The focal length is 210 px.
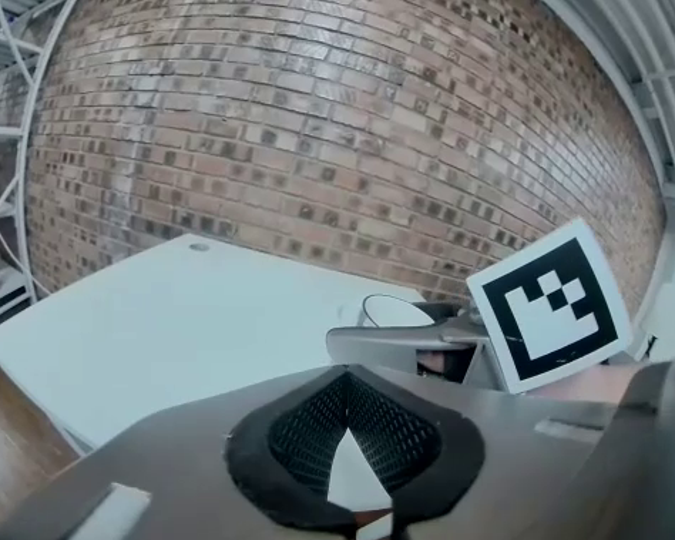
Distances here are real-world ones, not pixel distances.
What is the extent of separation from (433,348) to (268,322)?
0.977ft

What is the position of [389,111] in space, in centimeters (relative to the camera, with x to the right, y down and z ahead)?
(15.6, -47.0, 53.1)

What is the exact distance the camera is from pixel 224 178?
1.855ft

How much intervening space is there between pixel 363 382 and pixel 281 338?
0.263 metres

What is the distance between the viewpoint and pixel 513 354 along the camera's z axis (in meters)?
0.082

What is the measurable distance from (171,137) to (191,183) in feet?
0.557

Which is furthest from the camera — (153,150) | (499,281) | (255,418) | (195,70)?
(153,150)

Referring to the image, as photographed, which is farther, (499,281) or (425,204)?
(425,204)

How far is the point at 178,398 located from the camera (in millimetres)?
181

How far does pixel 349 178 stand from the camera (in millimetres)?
598

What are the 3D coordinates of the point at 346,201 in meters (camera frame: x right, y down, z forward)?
(0.028, -0.206, 0.622)

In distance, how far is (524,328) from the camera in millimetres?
79

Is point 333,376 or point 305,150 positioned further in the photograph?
point 305,150

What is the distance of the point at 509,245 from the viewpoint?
724 millimetres

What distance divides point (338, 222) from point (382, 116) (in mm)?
355

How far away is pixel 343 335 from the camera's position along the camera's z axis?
15.5 cm

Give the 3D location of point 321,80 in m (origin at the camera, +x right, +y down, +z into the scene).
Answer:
(-0.049, -0.548, 0.485)

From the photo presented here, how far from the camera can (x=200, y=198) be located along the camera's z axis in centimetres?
57.8

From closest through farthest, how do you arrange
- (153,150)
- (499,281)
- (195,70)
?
(499,281) < (195,70) < (153,150)

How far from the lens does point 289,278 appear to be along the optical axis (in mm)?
545

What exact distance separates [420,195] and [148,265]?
0.753 metres

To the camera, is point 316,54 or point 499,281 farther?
point 316,54

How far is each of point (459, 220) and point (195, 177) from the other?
878 mm
